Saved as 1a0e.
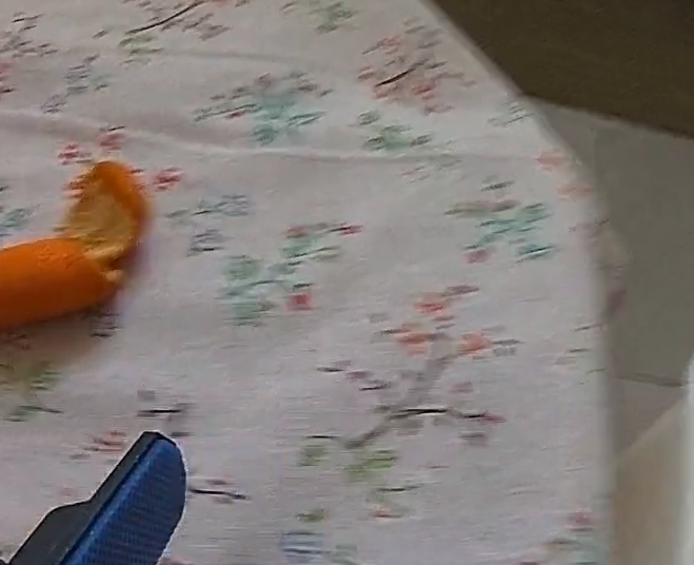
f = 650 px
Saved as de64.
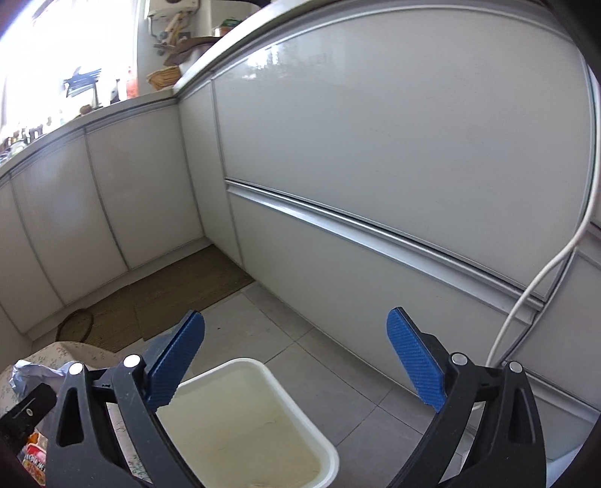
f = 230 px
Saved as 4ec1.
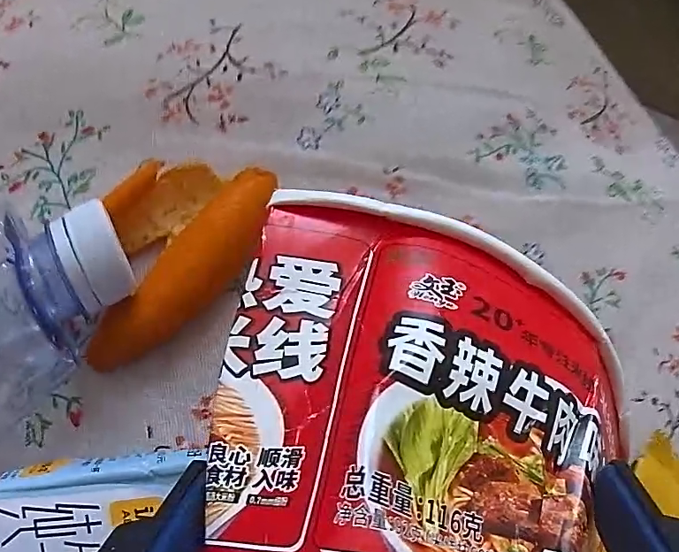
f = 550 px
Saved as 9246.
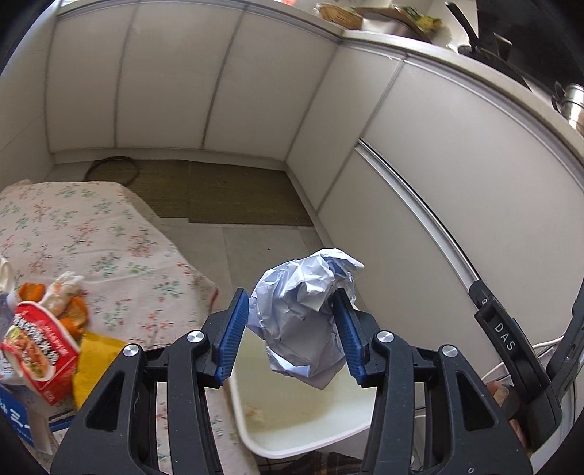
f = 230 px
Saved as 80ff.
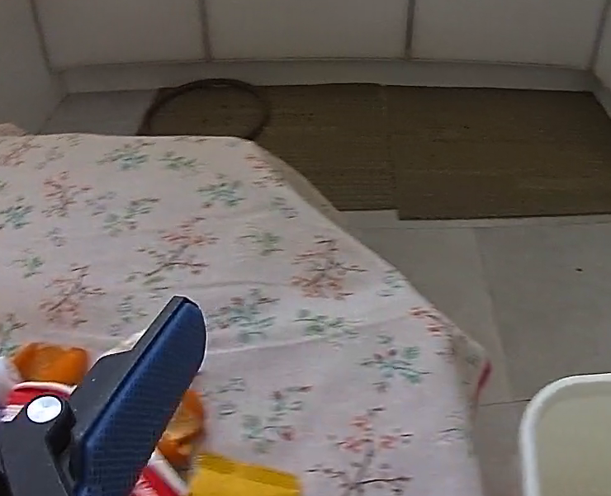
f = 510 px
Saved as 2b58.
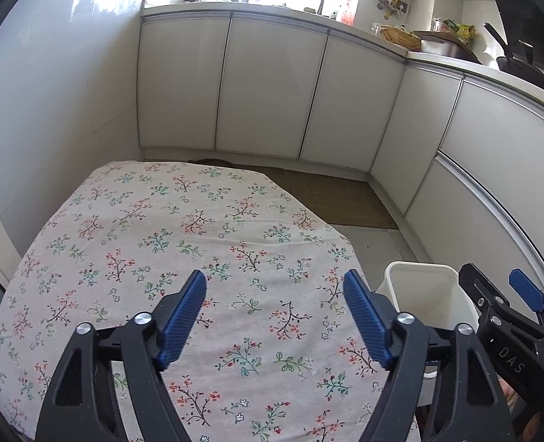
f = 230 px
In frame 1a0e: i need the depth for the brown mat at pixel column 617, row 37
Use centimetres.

approximately 74.0 centimeters

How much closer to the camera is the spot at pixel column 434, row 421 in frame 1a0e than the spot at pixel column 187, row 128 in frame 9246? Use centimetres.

56.6 centimeters

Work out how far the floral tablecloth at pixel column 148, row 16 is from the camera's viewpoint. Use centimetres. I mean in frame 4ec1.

approximately 21.1 centimeters

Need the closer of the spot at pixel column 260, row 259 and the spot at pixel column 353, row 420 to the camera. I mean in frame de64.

the spot at pixel column 353, row 420

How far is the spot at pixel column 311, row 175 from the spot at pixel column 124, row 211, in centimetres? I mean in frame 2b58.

approximately 93.4 centimeters

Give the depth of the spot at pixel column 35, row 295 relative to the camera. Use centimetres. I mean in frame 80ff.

approximately 36.3 centimeters

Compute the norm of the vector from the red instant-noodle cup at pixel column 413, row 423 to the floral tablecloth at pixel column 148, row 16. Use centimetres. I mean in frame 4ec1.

approximately 20.8 centimeters

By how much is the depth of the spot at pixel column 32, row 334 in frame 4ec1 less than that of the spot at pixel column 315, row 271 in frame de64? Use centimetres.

31.7 centimeters

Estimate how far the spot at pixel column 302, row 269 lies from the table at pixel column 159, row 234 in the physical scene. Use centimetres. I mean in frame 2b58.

approximately 22.9 centimeters

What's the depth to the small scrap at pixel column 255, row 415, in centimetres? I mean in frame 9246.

approximately 29.9 centimeters

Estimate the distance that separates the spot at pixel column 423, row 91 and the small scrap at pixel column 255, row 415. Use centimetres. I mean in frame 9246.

approximately 78.0 centimeters

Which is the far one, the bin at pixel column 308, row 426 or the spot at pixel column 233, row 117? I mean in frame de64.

the spot at pixel column 233, row 117

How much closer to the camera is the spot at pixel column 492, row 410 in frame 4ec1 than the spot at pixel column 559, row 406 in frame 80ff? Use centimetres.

19.1 centimeters

